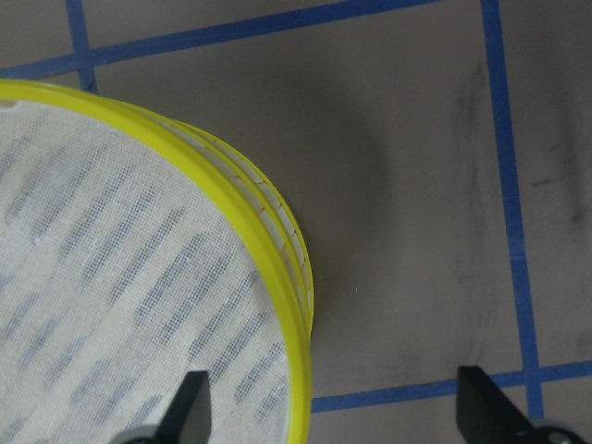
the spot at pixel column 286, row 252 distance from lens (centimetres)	16.5
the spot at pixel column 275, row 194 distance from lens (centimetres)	23.6
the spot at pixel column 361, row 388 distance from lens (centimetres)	27.3
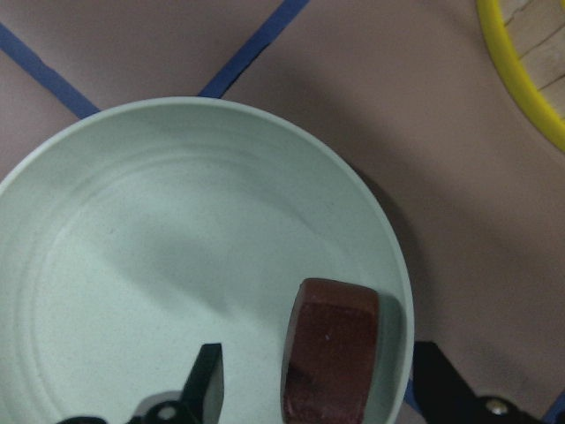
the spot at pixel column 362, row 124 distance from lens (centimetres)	20.8
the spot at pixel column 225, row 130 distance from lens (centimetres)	18.8
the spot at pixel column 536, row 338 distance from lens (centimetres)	20.6
